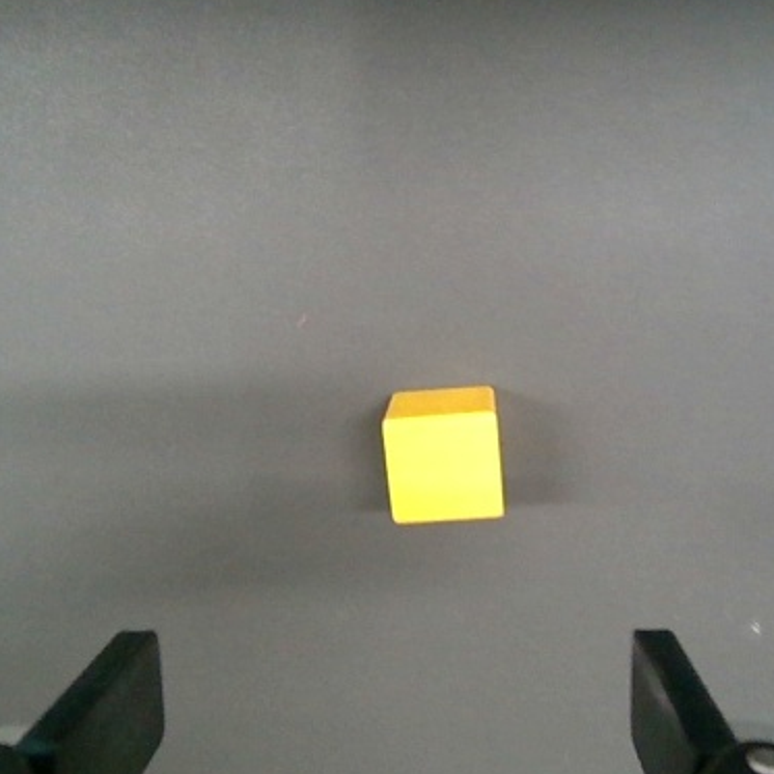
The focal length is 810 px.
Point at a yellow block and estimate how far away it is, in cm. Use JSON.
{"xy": [438, 432], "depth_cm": 35.6}
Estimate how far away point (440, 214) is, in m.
0.384
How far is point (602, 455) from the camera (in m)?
0.405
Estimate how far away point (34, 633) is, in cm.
43.6
